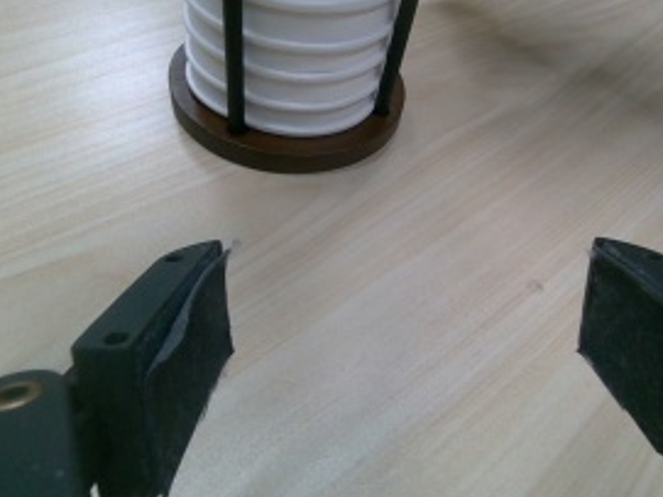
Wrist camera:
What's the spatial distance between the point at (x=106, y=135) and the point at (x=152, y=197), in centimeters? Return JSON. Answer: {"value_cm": 4.1}
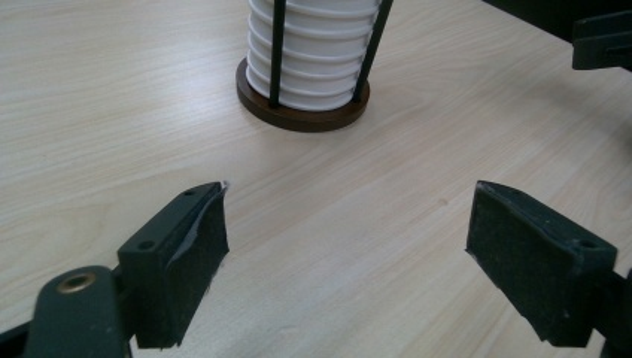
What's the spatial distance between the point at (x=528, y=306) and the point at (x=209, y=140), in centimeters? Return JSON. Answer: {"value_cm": 19.3}
